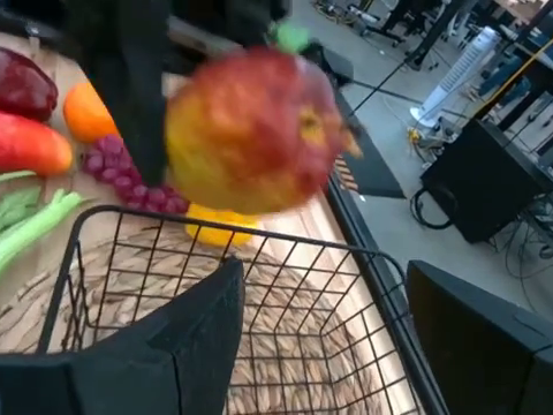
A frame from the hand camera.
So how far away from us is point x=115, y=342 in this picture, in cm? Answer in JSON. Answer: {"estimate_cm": 6.3}
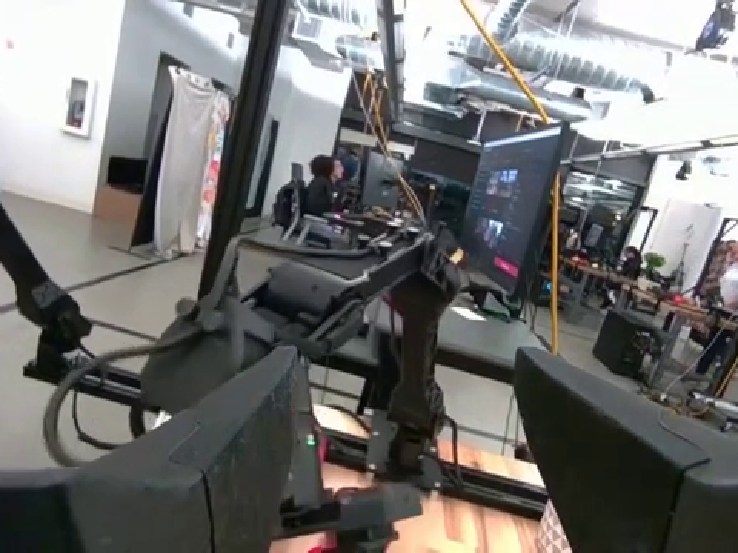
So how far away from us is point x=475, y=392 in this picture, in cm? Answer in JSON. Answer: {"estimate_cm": 337.4}
